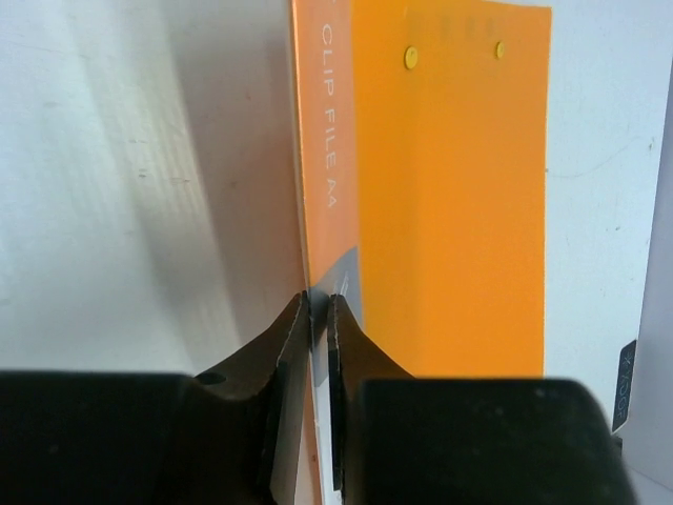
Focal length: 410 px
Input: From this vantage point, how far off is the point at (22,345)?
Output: 15.7 centimeters
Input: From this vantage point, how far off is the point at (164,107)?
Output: 16.6 centimeters
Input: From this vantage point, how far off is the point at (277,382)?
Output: 8.0 centimeters
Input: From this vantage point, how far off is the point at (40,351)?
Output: 16.0 centimeters
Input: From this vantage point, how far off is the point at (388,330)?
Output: 20.5 centimeters
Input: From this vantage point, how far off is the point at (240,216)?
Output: 19.1 centimeters
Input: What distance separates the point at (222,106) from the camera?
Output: 17.7 centimeters
